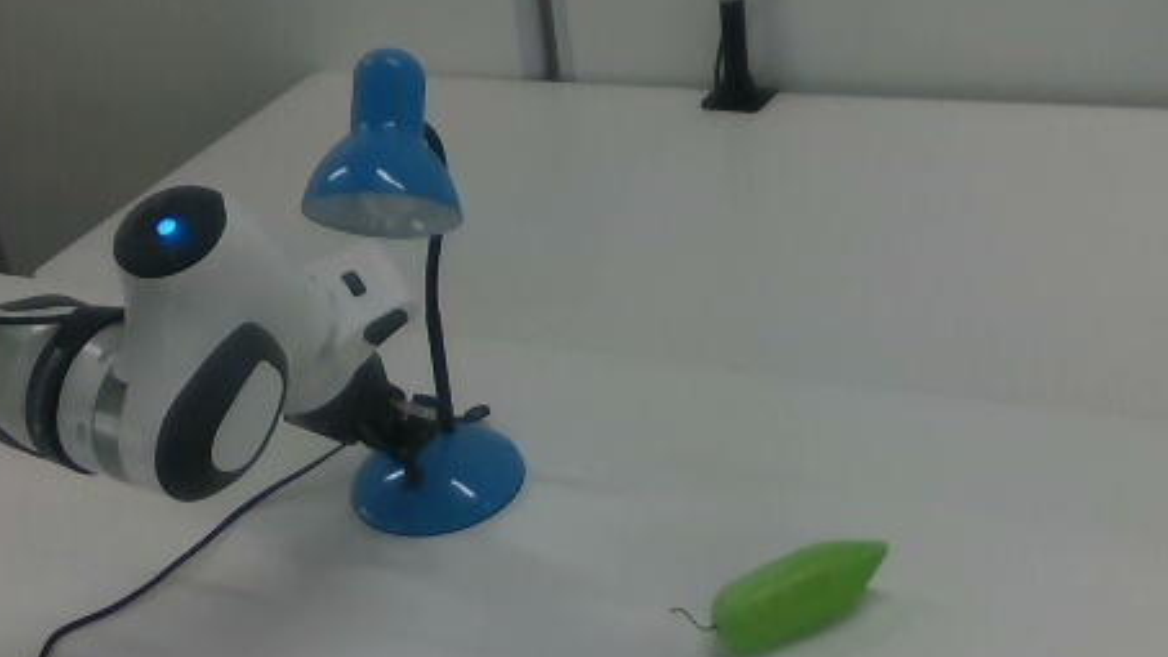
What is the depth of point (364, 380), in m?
1.063
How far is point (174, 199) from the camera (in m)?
0.911
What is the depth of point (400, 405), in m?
1.108
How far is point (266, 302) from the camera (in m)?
0.934
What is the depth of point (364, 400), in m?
1.070
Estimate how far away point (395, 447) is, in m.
1.163
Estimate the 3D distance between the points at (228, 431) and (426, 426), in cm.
22.2
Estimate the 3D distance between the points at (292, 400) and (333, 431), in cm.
6.7
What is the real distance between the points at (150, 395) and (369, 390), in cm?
20.5
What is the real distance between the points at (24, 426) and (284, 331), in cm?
16.5
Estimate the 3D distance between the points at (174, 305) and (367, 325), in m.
0.156
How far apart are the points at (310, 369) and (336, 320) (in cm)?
3.7
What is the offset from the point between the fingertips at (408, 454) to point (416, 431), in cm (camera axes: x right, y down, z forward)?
1.4, -1.9, -9.3
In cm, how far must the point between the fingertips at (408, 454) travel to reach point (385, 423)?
9.8
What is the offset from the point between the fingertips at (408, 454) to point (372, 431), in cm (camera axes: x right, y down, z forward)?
-1.7, -1.9, -9.9
